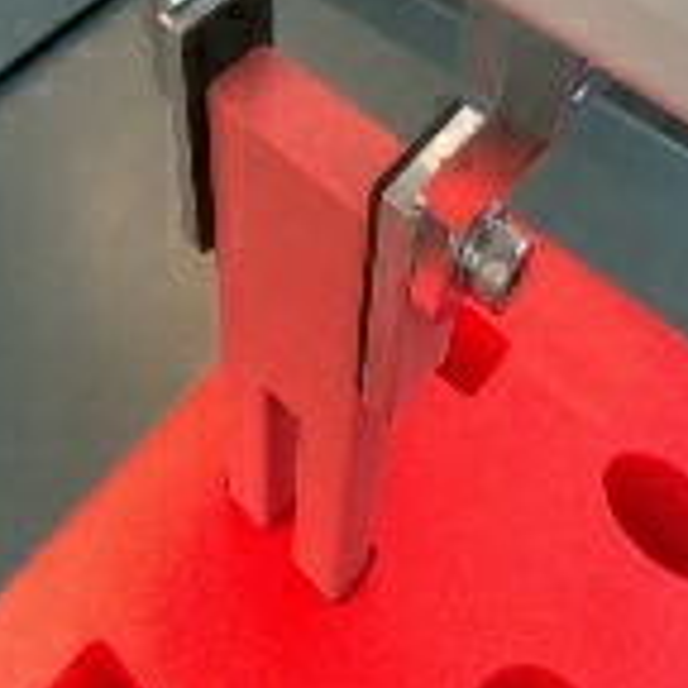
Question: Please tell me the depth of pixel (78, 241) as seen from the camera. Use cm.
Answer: 32

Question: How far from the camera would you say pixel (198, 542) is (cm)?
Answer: 20

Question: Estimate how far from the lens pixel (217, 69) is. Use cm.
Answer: 13

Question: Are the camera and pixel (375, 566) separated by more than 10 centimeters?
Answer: yes

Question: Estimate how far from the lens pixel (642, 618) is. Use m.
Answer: 0.19

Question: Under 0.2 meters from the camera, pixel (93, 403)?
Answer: no

